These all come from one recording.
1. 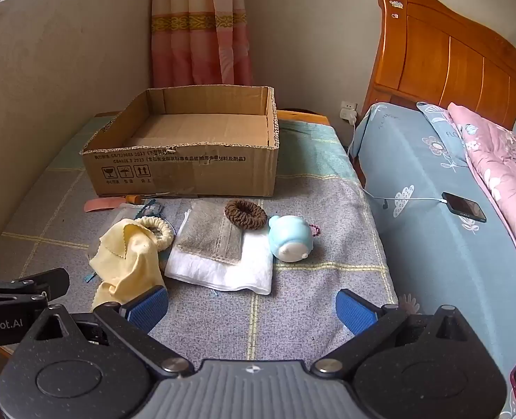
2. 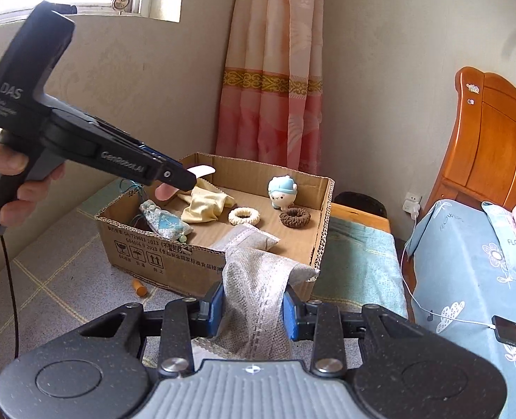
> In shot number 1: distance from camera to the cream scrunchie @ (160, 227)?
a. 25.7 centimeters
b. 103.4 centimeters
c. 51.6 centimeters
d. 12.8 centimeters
a.
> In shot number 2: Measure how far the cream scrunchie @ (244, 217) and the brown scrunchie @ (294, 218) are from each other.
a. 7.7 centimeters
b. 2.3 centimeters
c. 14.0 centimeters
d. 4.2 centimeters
a.
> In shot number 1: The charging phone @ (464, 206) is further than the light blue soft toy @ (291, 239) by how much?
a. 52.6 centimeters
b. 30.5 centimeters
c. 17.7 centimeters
b.
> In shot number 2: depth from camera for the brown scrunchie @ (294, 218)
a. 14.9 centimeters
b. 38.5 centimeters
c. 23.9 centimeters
b.
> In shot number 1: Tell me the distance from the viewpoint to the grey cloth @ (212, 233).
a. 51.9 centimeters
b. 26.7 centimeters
b.
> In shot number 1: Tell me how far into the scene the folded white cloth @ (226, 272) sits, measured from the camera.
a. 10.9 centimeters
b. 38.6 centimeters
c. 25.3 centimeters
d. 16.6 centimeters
c.
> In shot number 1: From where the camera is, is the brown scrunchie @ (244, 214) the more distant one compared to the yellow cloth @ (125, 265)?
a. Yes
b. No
a.
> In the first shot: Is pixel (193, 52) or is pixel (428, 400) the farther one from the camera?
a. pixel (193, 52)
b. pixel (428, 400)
a.
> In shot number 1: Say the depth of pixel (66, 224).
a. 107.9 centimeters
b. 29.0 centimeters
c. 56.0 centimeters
b.
